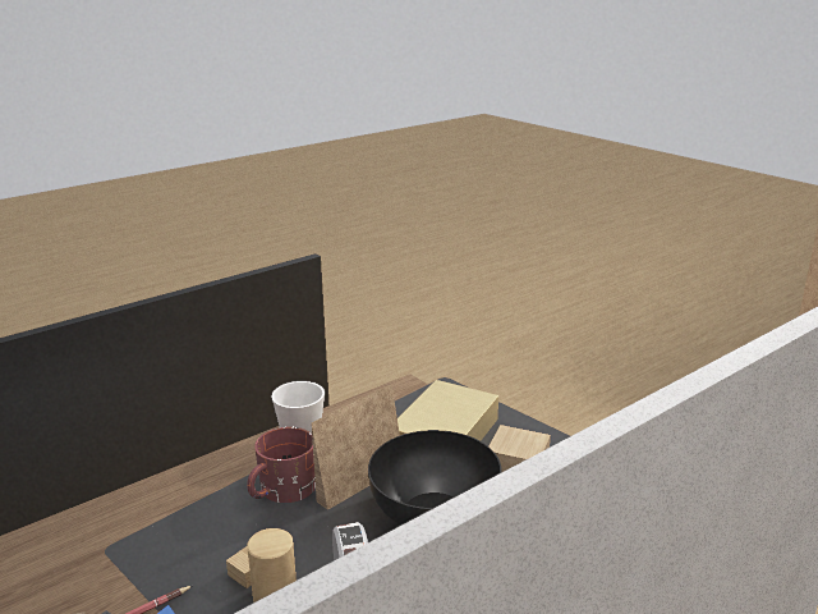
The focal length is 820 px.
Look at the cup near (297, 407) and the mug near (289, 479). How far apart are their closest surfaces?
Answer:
33 millimeters
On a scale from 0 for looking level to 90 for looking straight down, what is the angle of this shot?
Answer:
24°
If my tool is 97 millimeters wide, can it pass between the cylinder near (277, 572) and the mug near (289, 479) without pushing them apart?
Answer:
Yes
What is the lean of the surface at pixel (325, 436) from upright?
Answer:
11°
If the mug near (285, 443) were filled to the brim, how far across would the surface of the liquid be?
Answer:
78 millimeters
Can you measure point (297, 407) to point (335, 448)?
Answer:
117 millimeters
